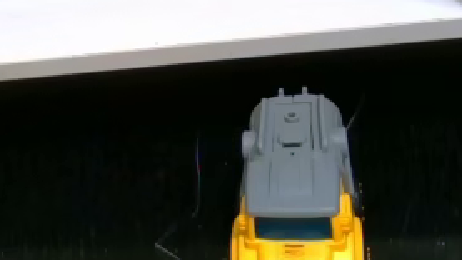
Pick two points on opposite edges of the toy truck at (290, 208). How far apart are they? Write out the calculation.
Real size ≈ 4.8 cm
Edges: (239, 208), (352, 208)
Size in pixels = 352 − 239 = 113 px
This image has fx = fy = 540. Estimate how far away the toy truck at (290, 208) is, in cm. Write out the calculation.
Distance from the camera = focal length × real size / size in pixels = 540 × 4.8 / 113 = 22.9 cm
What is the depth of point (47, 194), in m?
0.364
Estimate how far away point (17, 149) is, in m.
0.414
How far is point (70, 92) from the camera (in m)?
0.466
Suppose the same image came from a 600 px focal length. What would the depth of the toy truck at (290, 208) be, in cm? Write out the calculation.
Distance from the camera = focal length × real size / size in pixels = 600 × 4.8 / 113 = 25.5 cm
